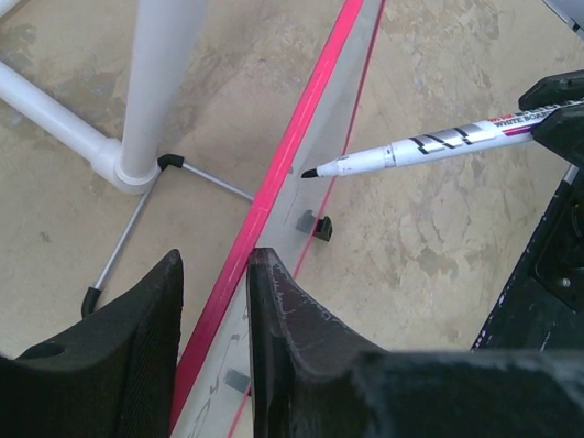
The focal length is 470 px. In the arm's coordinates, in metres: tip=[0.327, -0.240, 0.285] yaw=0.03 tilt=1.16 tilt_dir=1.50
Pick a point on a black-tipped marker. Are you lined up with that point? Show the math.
Black-tipped marker: pixel (456, 139)
Where the gripper would land if it went straight down: (222, 255)
Offset right in the image ≈ 0.078 m
Offset up in the image ≈ 0.041 m
Image right, in the arm's axes = (cos(yaw), sin(yaw)) = (cos(0.03), sin(0.03)) = (1.000, 0.030)
Image up, in the arm's axes = (-sin(yaw), cos(yaw)) = (-0.030, 1.000)
Move = offset right * image right + offset up * image up = 0.078 * (1.000, 0.030) + 0.041 * (-0.030, 1.000) = (0.077, 0.043) m
Goal = tip + move = (0.327, -0.240) + (0.077, 0.043) = (0.404, -0.197) m
Distance to move = sqrt(0.077^2 + 0.043^2) = 0.088 m
Lined up (within 0.02 m)? 0.088 >= 0.02, so no
